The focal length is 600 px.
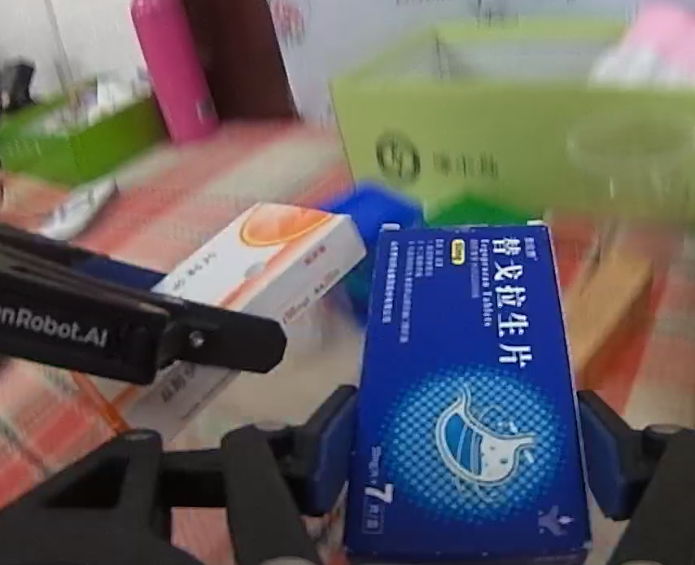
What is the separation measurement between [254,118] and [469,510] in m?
0.66

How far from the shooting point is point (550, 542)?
3.94 inches

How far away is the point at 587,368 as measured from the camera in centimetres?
23.1

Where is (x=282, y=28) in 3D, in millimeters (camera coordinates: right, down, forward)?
(-75, -263, 595)

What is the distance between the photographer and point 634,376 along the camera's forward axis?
0.25 metres

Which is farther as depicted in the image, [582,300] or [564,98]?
[564,98]

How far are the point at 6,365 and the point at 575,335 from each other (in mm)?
378

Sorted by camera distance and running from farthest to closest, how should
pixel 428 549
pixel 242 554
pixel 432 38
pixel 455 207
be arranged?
pixel 432 38
pixel 455 207
pixel 428 549
pixel 242 554

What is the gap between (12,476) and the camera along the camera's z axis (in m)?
0.29

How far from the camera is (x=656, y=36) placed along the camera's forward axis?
36.1 centimetres

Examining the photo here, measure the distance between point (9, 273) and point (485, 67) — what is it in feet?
1.50

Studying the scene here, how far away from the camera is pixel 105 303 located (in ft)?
0.44

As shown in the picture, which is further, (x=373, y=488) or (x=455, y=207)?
(x=455, y=207)

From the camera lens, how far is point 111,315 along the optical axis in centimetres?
13.7

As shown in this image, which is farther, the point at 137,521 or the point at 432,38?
the point at 432,38

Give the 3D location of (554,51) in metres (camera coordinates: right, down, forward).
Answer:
(0.163, -0.188, 0.445)

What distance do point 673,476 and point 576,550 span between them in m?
0.03

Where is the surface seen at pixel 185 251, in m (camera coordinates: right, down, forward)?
(-0.126, -0.022, 0.457)

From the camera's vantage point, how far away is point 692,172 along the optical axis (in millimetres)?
290

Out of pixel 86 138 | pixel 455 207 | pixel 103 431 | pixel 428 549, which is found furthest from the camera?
pixel 86 138

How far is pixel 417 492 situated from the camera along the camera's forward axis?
0.11 meters

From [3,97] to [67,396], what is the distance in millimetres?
745
